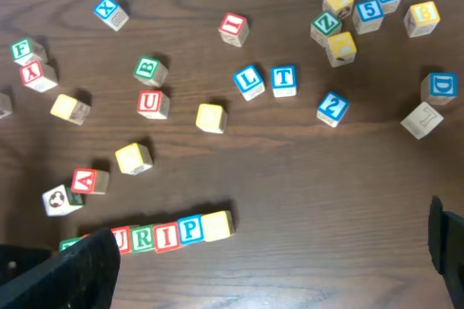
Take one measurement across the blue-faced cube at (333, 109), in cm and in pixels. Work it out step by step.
True size ≈ 3.0 cm
Endpoints: (321, 103), (343, 115)
Apparent size = √((343 − 321)² + (115 − 103)²) = 25 px
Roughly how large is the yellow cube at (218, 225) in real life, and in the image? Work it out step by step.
True size ≈ 3.5 cm
Endpoints: (202, 229), (232, 222)
Apparent size = √((232 − 202)² + (229 − 222)²) = 31 px
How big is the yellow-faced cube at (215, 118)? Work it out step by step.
True size ≈ 3.7 cm
Endpoints: (197, 116), (226, 120)
Apparent size = √((226 − 197)² + (120 − 116)²) = 29 px
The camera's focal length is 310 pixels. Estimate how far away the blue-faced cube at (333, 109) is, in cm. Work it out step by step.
Distance = focal length × true size ÷ apparent size = 310 × 3.0 ÷ 25 = 37.2 cm
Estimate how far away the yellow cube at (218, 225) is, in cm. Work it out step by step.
Distance = focal length × true size ÷ apparent size = 310 × 3.5 ÷ 31 = 35.0 cm
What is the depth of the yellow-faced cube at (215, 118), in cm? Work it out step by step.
Distance = focal length × true size ÷ apparent size = 310 × 3.7 ÷ 29 = 39.6 cm
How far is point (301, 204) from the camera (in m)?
0.38
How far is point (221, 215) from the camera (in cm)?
36.3
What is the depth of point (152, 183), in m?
0.41
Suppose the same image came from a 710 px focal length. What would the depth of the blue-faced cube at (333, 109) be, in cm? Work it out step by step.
Distance = focal length × true size ÷ apparent size = 710 × 3.0 ÷ 25 = 85.2 cm
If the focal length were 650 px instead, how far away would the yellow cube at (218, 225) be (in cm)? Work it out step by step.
Distance = focal length × true size ÷ apparent size = 650 × 3.5 ÷ 31 = 73.4 cm
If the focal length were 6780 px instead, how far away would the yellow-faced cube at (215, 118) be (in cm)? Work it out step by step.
Distance = focal length × true size ÷ apparent size = 6780 × 3.7 ÷ 29 = 865.0 cm
